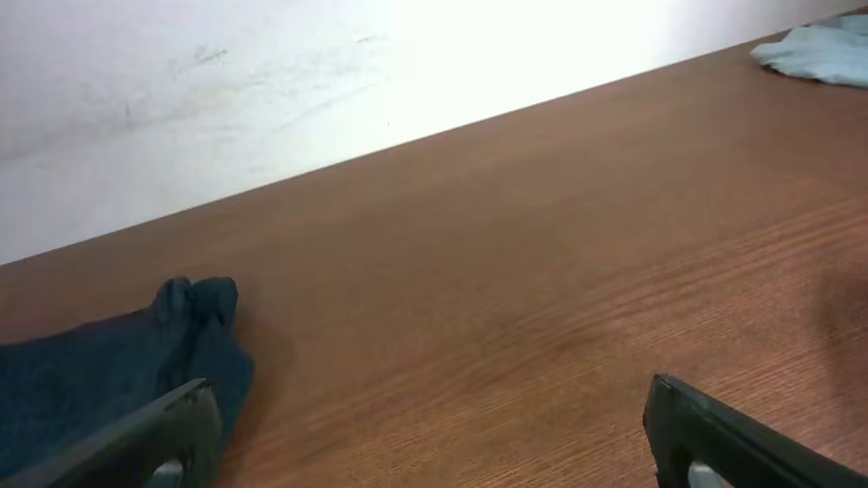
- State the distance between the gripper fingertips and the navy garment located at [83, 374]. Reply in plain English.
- It's 35.4 centimetres.
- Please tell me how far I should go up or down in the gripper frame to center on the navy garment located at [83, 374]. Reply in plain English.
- Move 15.8 centimetres down.
